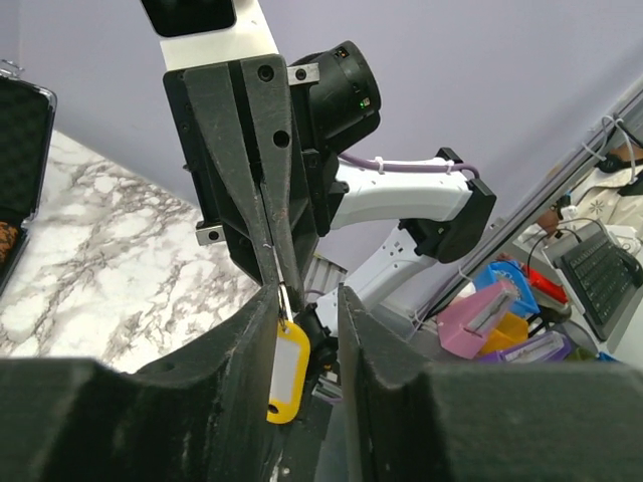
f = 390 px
Tell me how far it is between the spot at pixel (352, 39) and the spot at pixel (383, 157). Give it in cm. No need to be exact. Answer: 22 cm
Identify whichever of the spot at pixel (304, 92) and the spot at pixel (239, 169) lies farther from the camera. Answer: The spot at pixel (304, 92)
What is the true 3D distance from the spot at pixel (304, 92) to the spot at pixel (492, 223) in cm? No need to be exact. Answer: 68 cm
